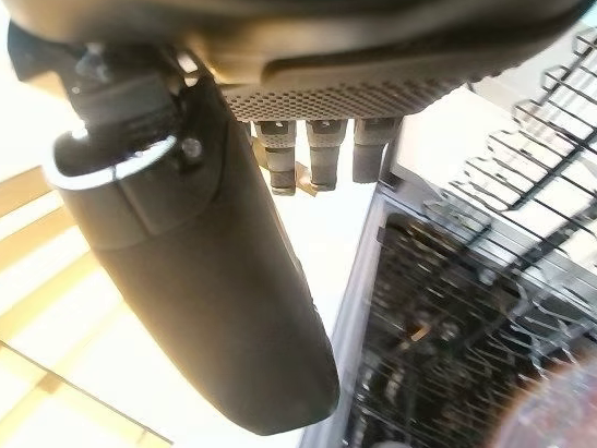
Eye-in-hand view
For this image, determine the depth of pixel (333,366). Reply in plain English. Measured from the camera, pixel (333,366) is 3.8 inches away.
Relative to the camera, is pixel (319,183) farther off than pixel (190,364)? Yes
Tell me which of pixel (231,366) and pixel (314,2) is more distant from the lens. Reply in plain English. Between pixel (231,366) and pixel (314,2), the one lying at greater depth is pixel (231,366).
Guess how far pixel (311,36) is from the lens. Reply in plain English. The camera is separated from pixel (311,36) by 1.9 inches.
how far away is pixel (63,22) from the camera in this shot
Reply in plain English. The camera's distance to pixel (63,22) comes out to 1.8 inches.
